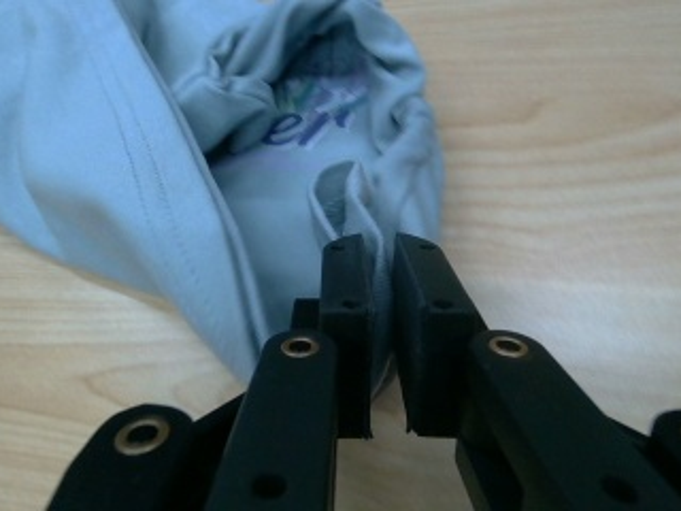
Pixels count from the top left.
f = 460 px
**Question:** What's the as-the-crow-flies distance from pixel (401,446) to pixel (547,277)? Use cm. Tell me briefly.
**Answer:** roughly 7.0 cm

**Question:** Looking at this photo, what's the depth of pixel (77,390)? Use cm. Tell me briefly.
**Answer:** That's 14.2 cm.

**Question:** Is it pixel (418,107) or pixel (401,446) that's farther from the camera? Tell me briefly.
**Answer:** Pixel (418,107) is farther.

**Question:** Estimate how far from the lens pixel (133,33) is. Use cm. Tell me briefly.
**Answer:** 16.8 cm.

